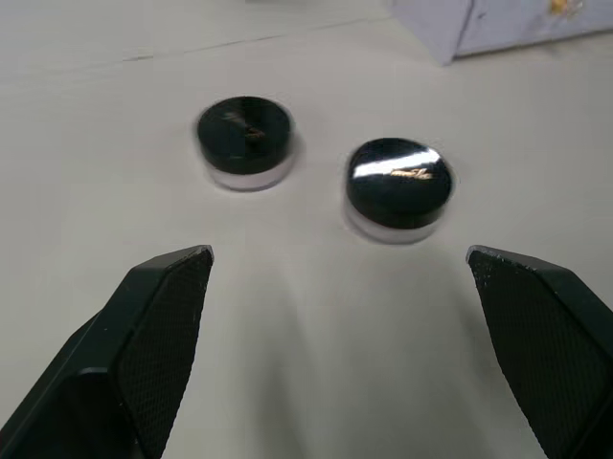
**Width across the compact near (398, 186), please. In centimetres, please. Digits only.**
5.0

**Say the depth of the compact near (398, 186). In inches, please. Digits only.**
7.2

